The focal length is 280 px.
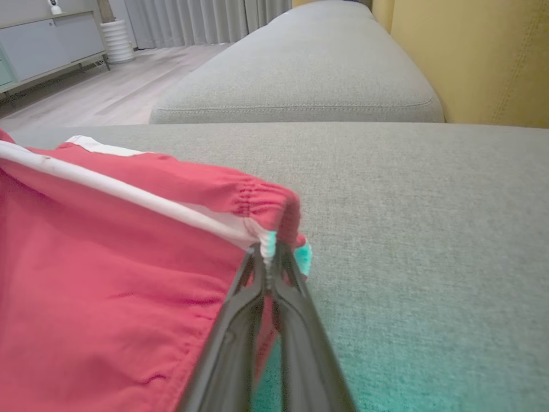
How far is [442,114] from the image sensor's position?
0.497 m

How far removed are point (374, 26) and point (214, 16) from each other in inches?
114.79

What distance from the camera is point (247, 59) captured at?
652 millimetres

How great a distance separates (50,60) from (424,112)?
2.742 metres

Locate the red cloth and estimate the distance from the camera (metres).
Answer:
(71, 286), 0.126 metres

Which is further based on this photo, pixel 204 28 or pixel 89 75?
pixel 204 28

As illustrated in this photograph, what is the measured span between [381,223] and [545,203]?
0.340 feet

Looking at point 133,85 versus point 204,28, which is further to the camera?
point 204,28

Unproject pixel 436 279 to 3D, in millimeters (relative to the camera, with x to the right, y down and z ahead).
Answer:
(75, 34, 129)

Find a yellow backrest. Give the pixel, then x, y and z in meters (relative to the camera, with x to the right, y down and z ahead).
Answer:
[516, 56], at (0.305, -0.189, 0.365)

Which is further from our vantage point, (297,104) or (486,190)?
(297,104)

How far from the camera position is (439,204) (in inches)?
6.75

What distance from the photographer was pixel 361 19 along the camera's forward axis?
1.208 metres

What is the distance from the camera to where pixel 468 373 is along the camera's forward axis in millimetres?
98

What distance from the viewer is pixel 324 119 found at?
491 mm

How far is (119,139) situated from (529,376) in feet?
1.204

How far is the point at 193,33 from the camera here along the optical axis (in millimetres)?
3464

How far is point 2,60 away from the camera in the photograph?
5.859 ft

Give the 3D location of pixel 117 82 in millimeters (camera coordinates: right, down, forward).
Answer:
(-1255, -985, 2264)
